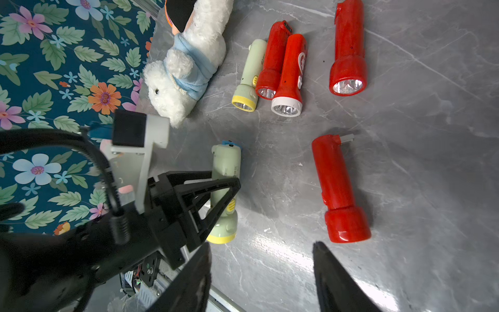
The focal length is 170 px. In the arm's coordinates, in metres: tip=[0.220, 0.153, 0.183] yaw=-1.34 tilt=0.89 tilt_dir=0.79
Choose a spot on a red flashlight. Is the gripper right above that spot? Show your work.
Red flashlight: at (347, 223)
Where the gripper would land: (324, 224)
Error right in the image ≈ 0.026 m
Error up in the image ≈ 0.003 m
Image right, in the arm's axes = (cos(yaw), sin(yaw)) = (cos(-1.34), sin(-1.34)) = (0.229, -0.973)
Image up, in the arm's axes = (-sin(yaw), cos(yaw)) = (0.973, 0.229)
Move = error right * image right + error up * image up = 0.026 * (0.229, -0.973) + 0.003 * (0.973, 0.229) = (0.009, -0.025) m
New position = tip + move = (0.220, 0.153) + (0.009, -0.025) = (0.229, 0.128) m
Length of the move = sqrt(0.009^2 + (-0.025)^2) = 0.027 m
Lined up (within 0.02 m)? 0.027 >= 0.02, so no
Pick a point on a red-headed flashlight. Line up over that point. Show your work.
Red-headed flashlight: at (269, 78)
Where the gripper would land: (324, 224)
Error right in the image ≈ -0.063 m
Error up in the image ≈ 0.203 m
Image right, in the arm's axes = (cos(yaw), sin(yaw)) = (cos(-1.34), sin(-1.34)) = (0.229, -0.973)
Image up, in the arm's axes = (-sin(yaw), cos(yaw)) = (0.973, 0.229)
Move = error right * image right + error up * image up = -0.063 * (0.229, -0.973) + 0.203 * (0.973, 0.229) = (0.183, 0.108) m
New position = tip + move = (0.220, 0.153) + (0.183, 0.108) = (0.403, 0.261) m
Length of the move = sqrt(0.183^2 + 0.108^2) = 0.212 m
Lined up before moving (within 0.02 m)? 0.212 >= 0.02, so no
